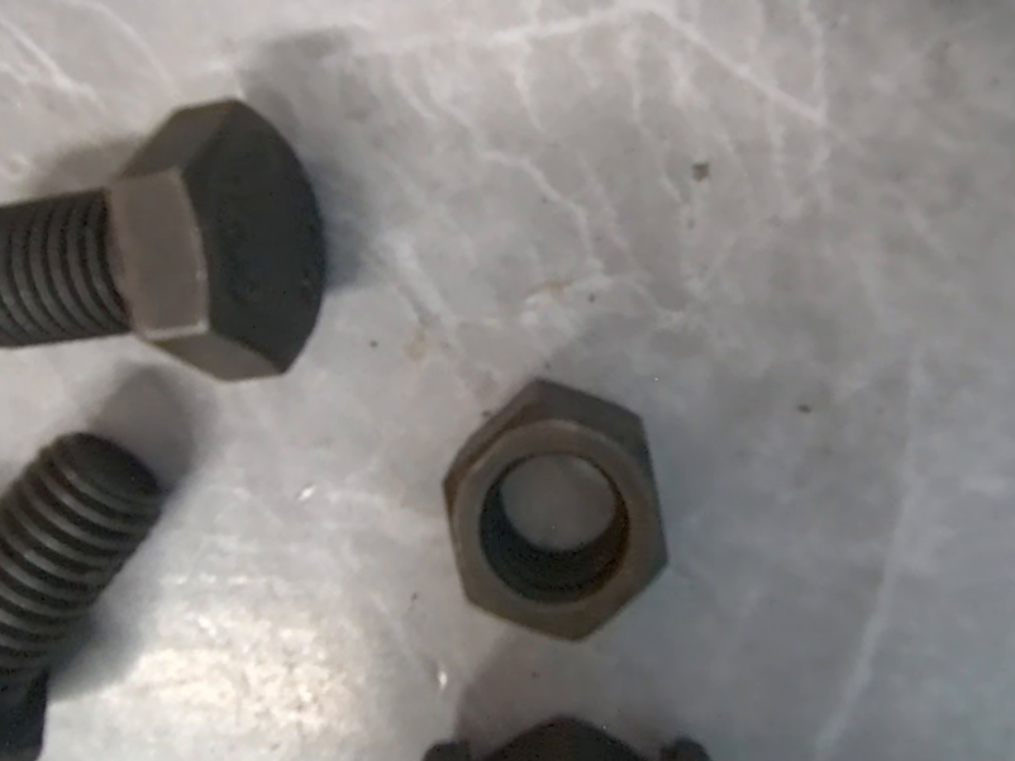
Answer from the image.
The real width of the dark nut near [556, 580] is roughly 20 mm.
